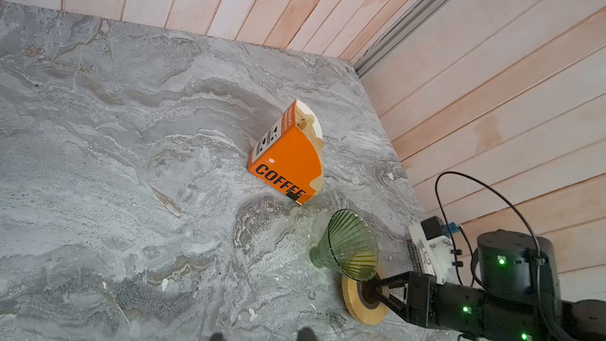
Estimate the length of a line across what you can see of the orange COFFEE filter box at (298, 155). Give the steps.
Physical span ≈ 10.4 cm
Endpoints: (269, 129), (323, 177)
Span in pixels = √((323 − 269)² + (177 − 129)²) = 72 px
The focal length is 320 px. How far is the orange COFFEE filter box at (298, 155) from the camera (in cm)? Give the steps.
Depth = focal length × physical span ÷ span in pixels = 320 × 10.4 ÷ 72 = 46.2 cm
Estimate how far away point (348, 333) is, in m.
0.47
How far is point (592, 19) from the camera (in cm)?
55.6
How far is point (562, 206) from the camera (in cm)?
60.9
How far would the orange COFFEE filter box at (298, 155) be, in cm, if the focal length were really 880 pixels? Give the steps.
Depth = focal length × physical span ÷ span in pixels = 880 × 10.4 ÷ 72 = 127.1 cm
